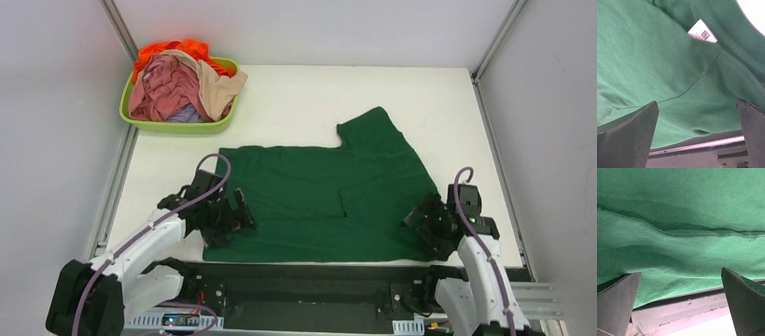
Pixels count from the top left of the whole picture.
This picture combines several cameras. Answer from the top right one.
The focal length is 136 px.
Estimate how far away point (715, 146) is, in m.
0.237
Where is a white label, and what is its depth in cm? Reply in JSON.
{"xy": [700, 31], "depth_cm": 13.3}
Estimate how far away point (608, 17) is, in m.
0.167
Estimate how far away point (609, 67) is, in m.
0.205
